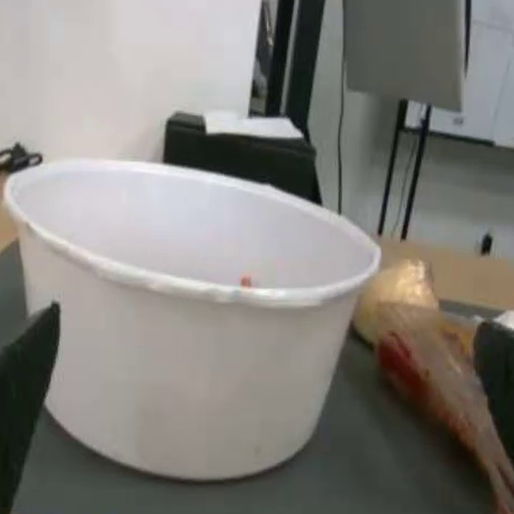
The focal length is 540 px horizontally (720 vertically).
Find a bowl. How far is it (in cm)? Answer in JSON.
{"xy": [191, 315], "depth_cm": 23.8}
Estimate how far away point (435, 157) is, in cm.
291.2
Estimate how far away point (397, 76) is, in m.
1.847
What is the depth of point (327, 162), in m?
2.943
